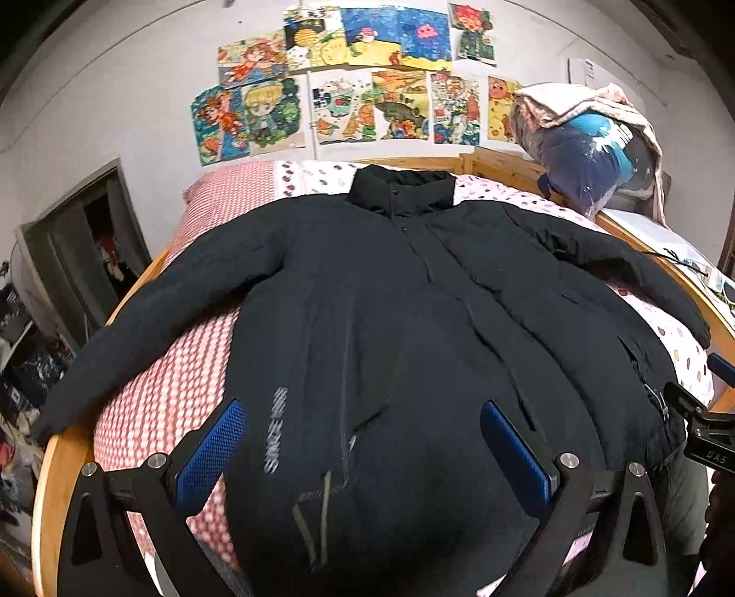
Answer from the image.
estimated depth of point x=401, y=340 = 21.1 centimeters.
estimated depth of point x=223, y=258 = 30.9 centimeters.
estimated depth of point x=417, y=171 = 53.1 centimeters.
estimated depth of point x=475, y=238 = 44.7 centimeters.
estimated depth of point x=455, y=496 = 13.5 centimeters.
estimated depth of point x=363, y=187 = 48.5 centimeters.
